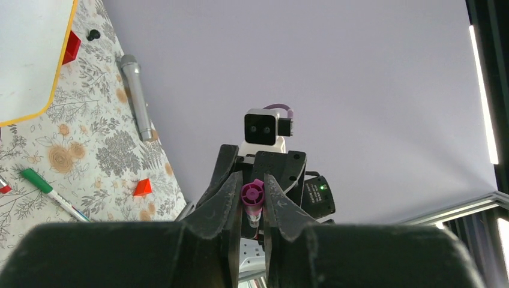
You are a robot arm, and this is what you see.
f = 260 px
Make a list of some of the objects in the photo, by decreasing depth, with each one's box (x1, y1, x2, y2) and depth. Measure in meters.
- gray microphone: [120, 55, 153, 142]; 0.665 m
- small black object: [87, 29, 101, 41]; 0.586 m
- red triangular block: [133, 178, 152, 196]; 0.562 m
- red box: [62, 31, 81, 65]; 0.473 m
- green marker: [20, 168, 91, 222]; 0.329 m
- whiteboard with yellow edge: [0, 0, 78, 127]; 0.248 m

